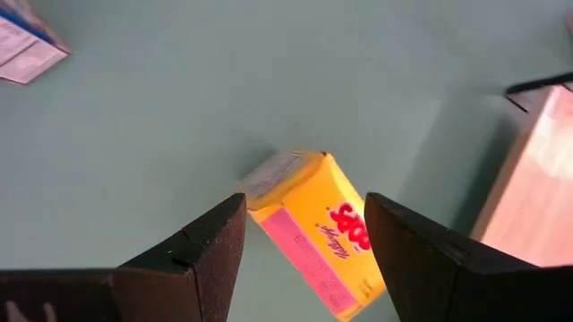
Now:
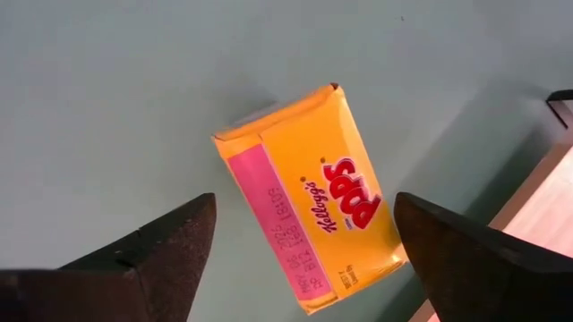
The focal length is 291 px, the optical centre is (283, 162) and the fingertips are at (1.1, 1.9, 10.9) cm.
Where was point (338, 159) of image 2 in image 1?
[339, 205]
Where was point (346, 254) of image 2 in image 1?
[360, 272]
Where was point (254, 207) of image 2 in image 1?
[287, 253]
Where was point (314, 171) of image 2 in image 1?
[324, 217]
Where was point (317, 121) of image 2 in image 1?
[317, 182]
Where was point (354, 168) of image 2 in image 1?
[351, 208]
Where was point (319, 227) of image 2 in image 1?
[336, 256]
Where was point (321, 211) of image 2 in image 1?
[335, 244]
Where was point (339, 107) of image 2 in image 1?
[331, 168]
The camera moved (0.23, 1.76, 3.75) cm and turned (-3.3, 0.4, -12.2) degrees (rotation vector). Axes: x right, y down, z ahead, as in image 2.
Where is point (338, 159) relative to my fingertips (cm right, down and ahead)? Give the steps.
Match in image 1: (339, 205)
Lens distortion: small
With the camera's turn undone = (339, 205) rotated by (3.3, -0.4, 12.2) degrees = (328, 199)
Parallax in y = 199 - 159 = 40 px
Pixels from centre = 199 - 162 = 37 px
Depth = (focal length * move down - pixels from centre * move ahead) / parallax = (291 * 1.76 - 37 * 3.75) / 40 = (512.16 - 138.75) / 40 = 373.41 / 40 = 9.3 cm
Right of the camera = (x - centre x) * depth / focal length = (338 - 283) * 9.3 / 291 = 1.8 cm
Down from the camera = (y - centre y) * depth / focal length = (159 - 162) * 9.3 / 291 = -0.1 cm
From the fingertips = (right, down, depth) - fingertips = (1.8, -0.1, 9.3) - (1.1, 1.9, 10.9) = (0.7, -2.0, -1.6) cm
Would the fingertips close on that exact spot? no
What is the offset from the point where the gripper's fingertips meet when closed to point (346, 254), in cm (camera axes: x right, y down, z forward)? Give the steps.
Match in image 1: (360, 272)
Lens distortion: small
With the camera's turn undone = (360, 272) rotated by (3.3, -0.4, 12.2) degrees = (334, 266)
Parallax in x = 334 - 346 = -12 px
Pixels from centre = 334 - 283 = 51 px
Depth = (focal length * move right - pixels from centre * move ahead) / parallax = (291 * 0.23 - 51 * 3.75) / (-12) = (66.93 - 191.25) / (-12) = -124.32 / (-12) = 10.4 cm
Right of the camera = (x - centre x) * depth / focal length = (346 - 283) * 10.4 / 291 = 2.3 cm
Down from the camera = (y - centre y) * depth / focal length = (254 - 162) * 10.4 / 291 = 3.3 cm
From the fingertips = (right, down, depth) - fingertips = (2.3, 3.3, 10.4) - (1.1, 1.9, 10.9) = (1.2, 1.4, -0.5) cm
Would the fingertips close on that exact spot? maybe
